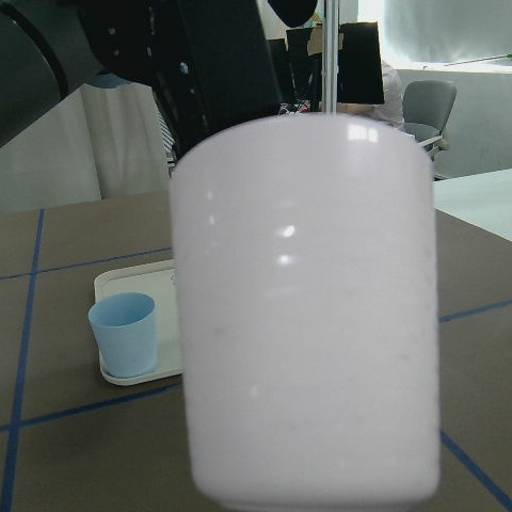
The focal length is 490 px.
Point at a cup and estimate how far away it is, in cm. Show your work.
Pixel: (133, 349)
Edges: (121, 294), (125, 377)
Size in the image = sqrt((125 - 121)^2 + (377 - 294)^2) = 83 px
True size ≈ 9.7 cm
Depth = focal length * true size / size in the image = 490 * 9.7 / 83 = 57.3 cm
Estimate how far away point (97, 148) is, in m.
1.778
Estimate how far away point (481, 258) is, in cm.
79.7
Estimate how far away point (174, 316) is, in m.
0.705
